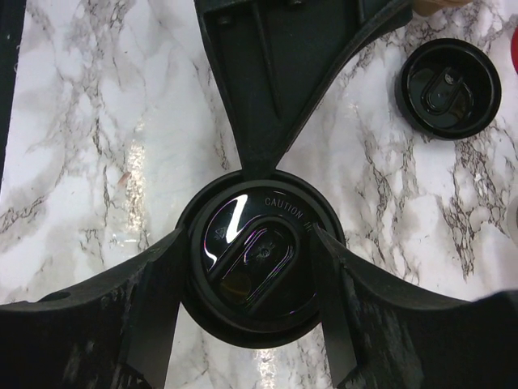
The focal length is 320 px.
how much left or right till im lined up with the black lid at x=448, y=88
Reply in plain English. Just about 180 millimeters right.
